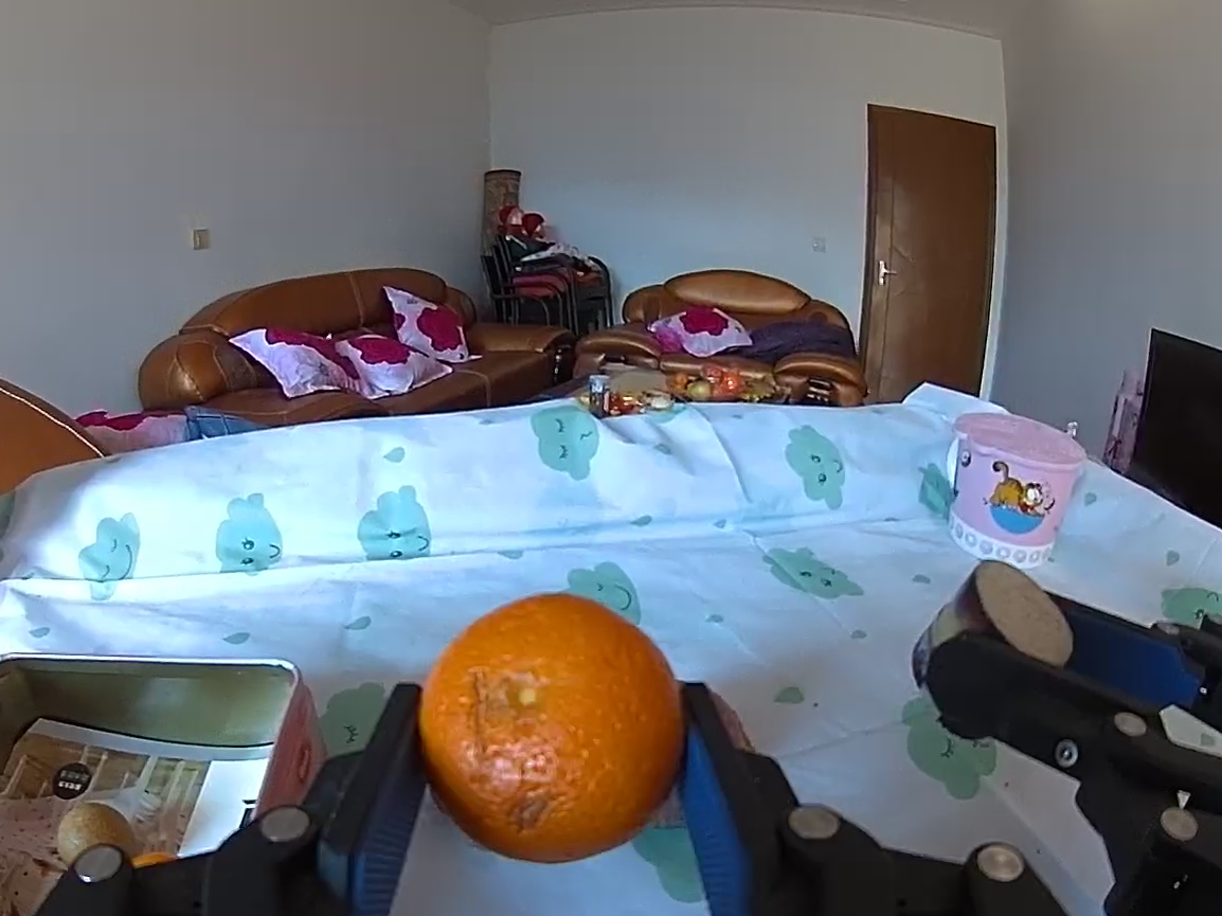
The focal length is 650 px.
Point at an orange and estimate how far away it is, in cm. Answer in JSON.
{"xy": [553, 726], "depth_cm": 9.4}
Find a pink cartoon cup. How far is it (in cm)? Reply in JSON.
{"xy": [1018, 468], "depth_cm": 33.2}
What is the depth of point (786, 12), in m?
2.985
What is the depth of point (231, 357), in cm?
209.4
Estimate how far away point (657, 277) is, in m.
4.025
